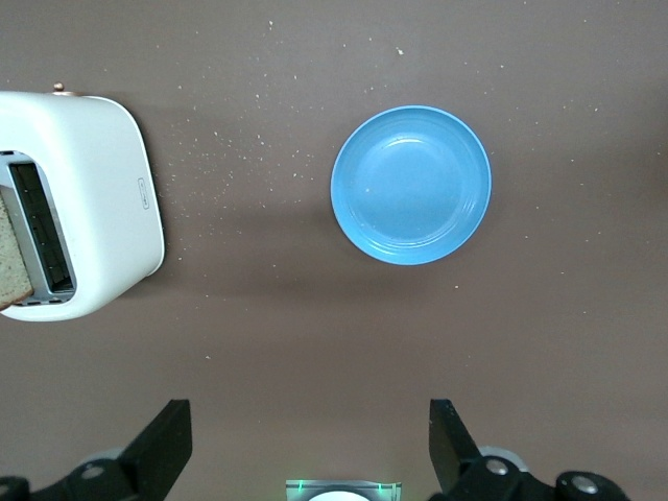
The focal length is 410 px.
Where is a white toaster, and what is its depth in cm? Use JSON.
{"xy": [77, 190], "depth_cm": 37.6}
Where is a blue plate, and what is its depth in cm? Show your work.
Location: (411, 176)
Opposite edges: (338, 221), (483, 149)
Size in pixels = sqrt((483 - 338)^2 + (221 - 149)^2) = 162 px
Physical size: about 19.6 cm
Distance from the camera = focal length * physical size / size in pixels = 410 * 19.6 / 162 = 49.6 cm
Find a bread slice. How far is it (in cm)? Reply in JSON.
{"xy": [15, 281], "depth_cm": 38.1}
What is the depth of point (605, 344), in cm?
59.0
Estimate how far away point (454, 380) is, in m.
0.613
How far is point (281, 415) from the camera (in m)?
0.639
